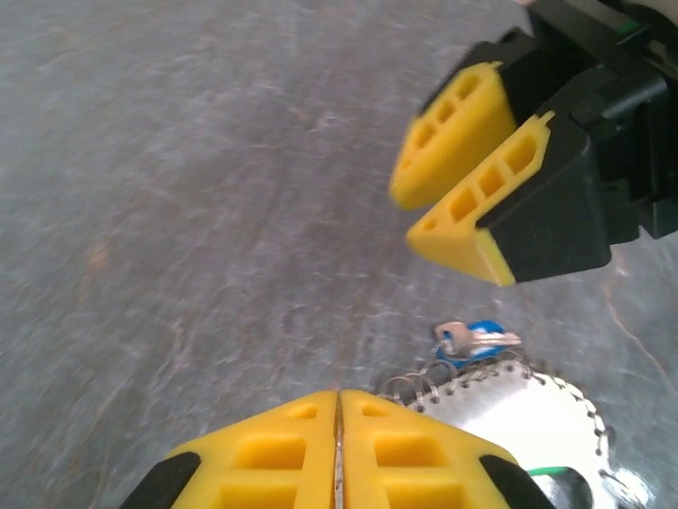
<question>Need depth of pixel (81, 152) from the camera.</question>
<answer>Roughly 30.7 centimeters</answer>
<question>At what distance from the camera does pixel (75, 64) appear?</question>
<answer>Roughly 36.2 centimeters</answer>
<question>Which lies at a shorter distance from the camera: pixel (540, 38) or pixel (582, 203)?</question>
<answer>Pixel (582, 203)</answer>
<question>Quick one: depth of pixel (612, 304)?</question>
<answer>Roughly 28.2 centimeters</answer>
